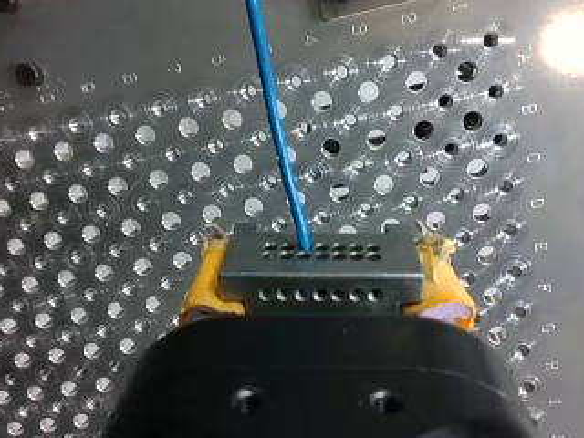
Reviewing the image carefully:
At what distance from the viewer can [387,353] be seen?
0.080 metres

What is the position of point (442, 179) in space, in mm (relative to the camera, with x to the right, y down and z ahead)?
(71, -19, 256)

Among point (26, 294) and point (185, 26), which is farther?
point (26, 294)

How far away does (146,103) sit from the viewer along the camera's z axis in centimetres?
25.3

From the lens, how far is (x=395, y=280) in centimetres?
11.0

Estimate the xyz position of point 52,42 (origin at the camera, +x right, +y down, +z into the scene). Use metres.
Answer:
(-0.105, -0.077, 0.251)

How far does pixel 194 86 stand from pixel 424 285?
16.8cm

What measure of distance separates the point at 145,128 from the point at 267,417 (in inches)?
8.14

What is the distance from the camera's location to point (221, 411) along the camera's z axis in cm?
7.1

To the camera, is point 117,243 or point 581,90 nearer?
point 581,90

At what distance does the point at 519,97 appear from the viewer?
24.2 cm

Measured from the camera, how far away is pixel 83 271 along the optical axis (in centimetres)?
27.8

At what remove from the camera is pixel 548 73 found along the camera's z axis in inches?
9.36

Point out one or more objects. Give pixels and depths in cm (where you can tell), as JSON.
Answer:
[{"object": "blue cable", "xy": [276, 117]}, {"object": "grey connector", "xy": [318, 274], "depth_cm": 11.1}]

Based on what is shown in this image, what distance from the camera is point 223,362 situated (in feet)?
0.261

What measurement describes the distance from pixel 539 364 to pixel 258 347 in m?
0.239

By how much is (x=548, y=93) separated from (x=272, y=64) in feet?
0.401

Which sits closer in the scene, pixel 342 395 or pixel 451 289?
pixel 342 395
